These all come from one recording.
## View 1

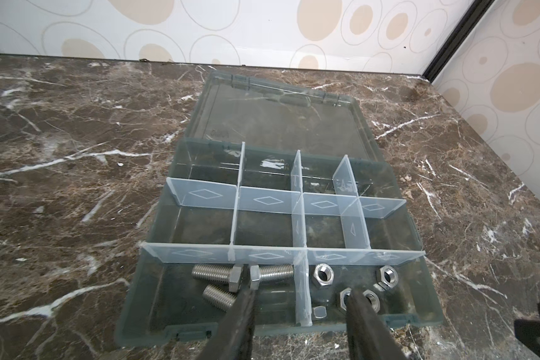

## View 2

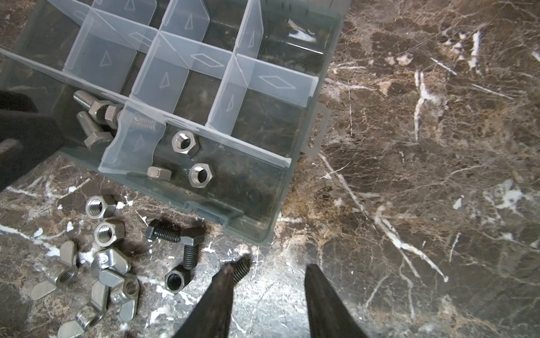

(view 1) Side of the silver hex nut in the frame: right.
